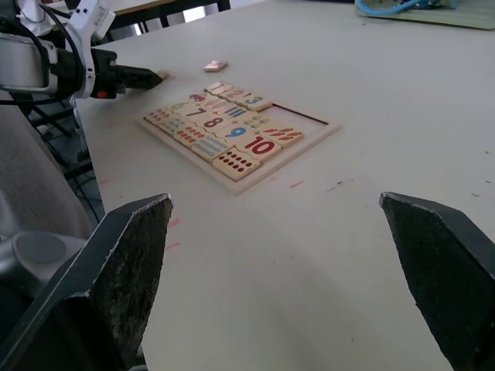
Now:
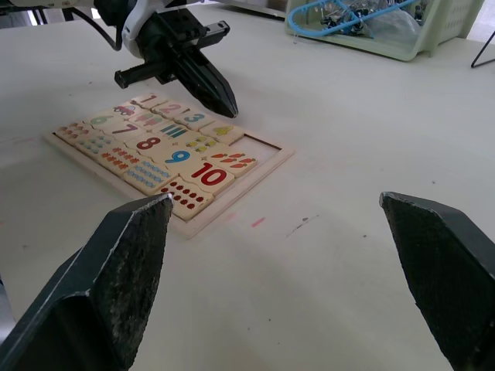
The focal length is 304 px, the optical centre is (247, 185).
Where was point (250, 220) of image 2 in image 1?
[290, 182]
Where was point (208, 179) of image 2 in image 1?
[258, 149]
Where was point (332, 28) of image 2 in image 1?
[405, 4]
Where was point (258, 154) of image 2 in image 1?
[306, 128]
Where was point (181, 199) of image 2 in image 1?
[233, 164]
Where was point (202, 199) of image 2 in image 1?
[250, 164]
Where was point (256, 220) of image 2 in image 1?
[294, 182]
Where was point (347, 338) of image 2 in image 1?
[356, 274]
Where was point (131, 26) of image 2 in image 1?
moved
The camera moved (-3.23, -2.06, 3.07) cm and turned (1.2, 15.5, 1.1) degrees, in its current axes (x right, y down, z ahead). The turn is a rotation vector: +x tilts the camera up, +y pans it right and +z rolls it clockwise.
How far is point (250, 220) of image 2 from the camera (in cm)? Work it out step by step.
Same point in image 1: (290, 182)
Lens distortion: small
Without the rotation = (290, 182) rotated by (-1.2, -15.5, -1.1) degrees = (207, 188)
Parallax in x = 207 - 250 = -43 px
Pixels from centre = 207 - 247 = -40 px
Depth = (focal length · move right - pixels from centre · move ahead) / parallax = (304 · (-3.23) - (-40) · 3.07) / (-43) = (-981.92 - (-122.8)) / (-43) = -859.12 / (-43) = 20.0 cm
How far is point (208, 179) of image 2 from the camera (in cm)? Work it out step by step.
Same point in image 1: (258, 149)
Lens distortion: small
Without the rotation = (258, 149) rotated by (-1.2, -15.5, -1.1) degrees = (174, 155)
Parallax in x = 174 - 208 = -34 px
Pixels from centre = 174 - 247 = -73 px
Depth = (focal length · move right - pixels from centre · move ahead) / parallax = (304 · (-3.23) - (-73) · 3.07) / (-34) = (-981.92 - (-224.11)) / (-34) = -757.81 / (-34) = 22.3 cm
